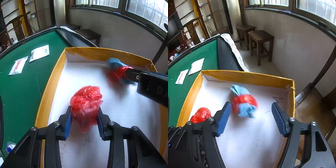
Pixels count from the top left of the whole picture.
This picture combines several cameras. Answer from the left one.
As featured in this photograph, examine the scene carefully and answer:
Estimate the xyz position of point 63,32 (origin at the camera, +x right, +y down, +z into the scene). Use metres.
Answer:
(-0.100, -0.258, 0.328)

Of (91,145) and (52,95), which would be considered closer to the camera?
(91,145)

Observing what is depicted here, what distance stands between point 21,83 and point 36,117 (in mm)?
148

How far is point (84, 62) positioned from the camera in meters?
0.192

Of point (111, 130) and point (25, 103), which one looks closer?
point (111, 130)

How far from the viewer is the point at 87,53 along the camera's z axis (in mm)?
176

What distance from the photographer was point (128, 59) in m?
0.166

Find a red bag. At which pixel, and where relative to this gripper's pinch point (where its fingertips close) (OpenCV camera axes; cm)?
(87, 102), offset (0.4, -1.8, -3.2)

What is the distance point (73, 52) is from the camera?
0.572 ft

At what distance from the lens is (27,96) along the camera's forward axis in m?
0.153

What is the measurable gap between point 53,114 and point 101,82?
0.112 m

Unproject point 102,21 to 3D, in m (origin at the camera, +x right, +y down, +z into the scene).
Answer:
(0.236, -0.804, 0.766)

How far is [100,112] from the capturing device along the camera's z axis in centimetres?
9.5

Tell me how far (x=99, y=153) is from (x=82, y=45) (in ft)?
0.969

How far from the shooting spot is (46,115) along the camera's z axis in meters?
0.112

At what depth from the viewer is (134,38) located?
1.823 feet

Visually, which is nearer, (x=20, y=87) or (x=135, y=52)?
(x=20, y=87)

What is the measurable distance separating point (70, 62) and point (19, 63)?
0.207 meters
